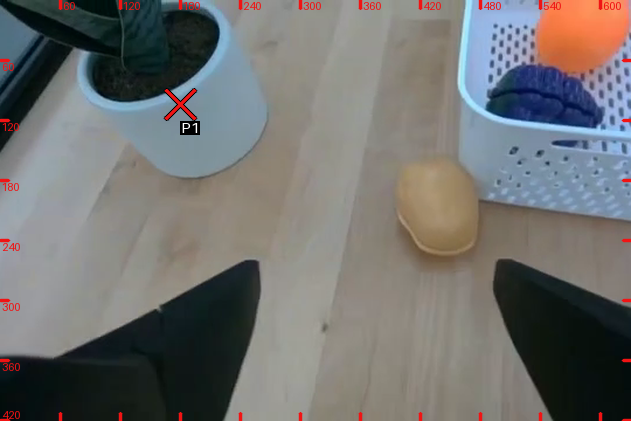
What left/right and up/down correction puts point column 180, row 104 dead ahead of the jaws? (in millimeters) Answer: left 105 millimetres; up 41 millimetres
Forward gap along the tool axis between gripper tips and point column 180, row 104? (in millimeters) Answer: 126 millimetres
